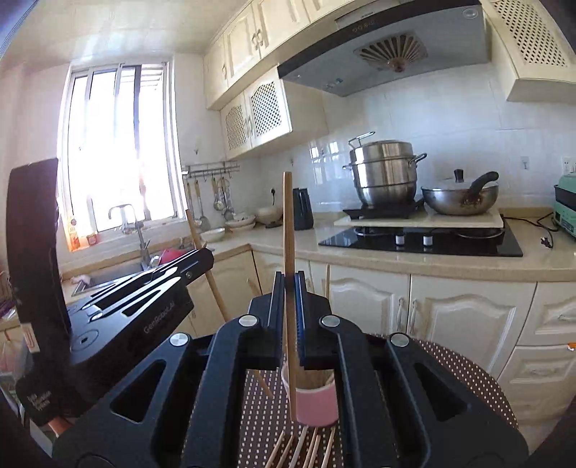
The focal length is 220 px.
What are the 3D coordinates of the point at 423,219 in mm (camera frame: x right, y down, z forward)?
(452, -6, 654)

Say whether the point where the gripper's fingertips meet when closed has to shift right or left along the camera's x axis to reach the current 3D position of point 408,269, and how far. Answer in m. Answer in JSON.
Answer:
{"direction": "right", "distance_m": 0.337}

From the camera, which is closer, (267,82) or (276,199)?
(267,82)

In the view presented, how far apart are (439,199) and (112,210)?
1.53 metres

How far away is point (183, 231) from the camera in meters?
1.44

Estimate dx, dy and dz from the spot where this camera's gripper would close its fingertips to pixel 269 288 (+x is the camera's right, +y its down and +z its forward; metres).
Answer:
(-0.109, 0.318, 1.013)

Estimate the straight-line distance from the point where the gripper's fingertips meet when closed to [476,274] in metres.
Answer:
0.56

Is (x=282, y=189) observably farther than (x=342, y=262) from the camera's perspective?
Yes

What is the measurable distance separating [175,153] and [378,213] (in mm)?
1423

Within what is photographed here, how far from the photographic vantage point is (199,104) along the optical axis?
149.3cm

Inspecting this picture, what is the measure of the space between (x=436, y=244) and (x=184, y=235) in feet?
4.85

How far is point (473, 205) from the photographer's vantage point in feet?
1.67

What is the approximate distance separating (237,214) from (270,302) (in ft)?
5.30

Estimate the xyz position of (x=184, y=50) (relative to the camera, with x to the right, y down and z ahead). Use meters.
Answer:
(-0.884, -1.444, 1.298)

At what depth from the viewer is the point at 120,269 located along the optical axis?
107.2 cm

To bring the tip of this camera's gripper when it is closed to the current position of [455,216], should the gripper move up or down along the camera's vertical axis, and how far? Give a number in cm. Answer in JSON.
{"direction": "up", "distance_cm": 5.3}

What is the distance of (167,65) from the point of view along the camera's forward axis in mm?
1332

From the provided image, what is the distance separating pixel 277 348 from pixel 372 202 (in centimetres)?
83.6

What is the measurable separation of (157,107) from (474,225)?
6.665ft

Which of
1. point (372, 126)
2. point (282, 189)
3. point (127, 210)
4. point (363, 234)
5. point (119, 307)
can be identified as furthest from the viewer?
point (282, 189)

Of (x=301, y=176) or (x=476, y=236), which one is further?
(x=301, y=176)

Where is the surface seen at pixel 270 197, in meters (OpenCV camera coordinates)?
(-0.162, -0.207, 1.870)

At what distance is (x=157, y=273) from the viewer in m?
0.14

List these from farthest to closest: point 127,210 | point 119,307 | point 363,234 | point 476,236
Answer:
point 127,210
point 363,234
point 476,236
point 119,307

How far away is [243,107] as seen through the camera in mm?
1375

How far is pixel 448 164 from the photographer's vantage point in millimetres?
848

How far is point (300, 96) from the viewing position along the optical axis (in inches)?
45.15
